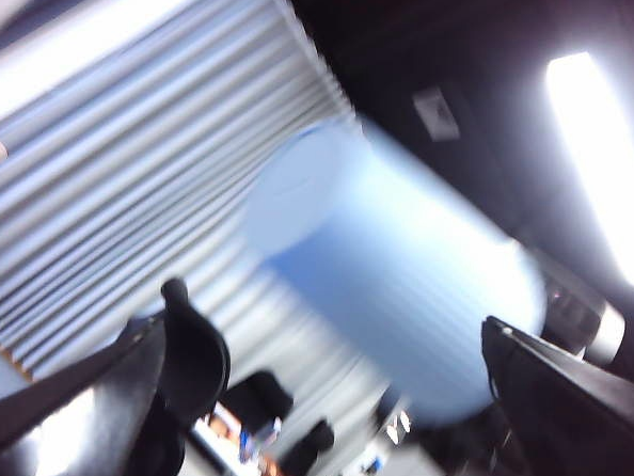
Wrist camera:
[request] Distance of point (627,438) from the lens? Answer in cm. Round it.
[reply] Depth: 7cm.
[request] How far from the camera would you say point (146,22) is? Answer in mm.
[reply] It's about 2068mm away.
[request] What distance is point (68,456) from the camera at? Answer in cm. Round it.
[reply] Roughly 8cm.
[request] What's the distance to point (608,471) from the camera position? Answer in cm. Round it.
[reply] Around 8cm.
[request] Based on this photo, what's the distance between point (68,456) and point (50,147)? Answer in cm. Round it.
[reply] It comes to 229cm.
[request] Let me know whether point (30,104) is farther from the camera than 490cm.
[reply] no
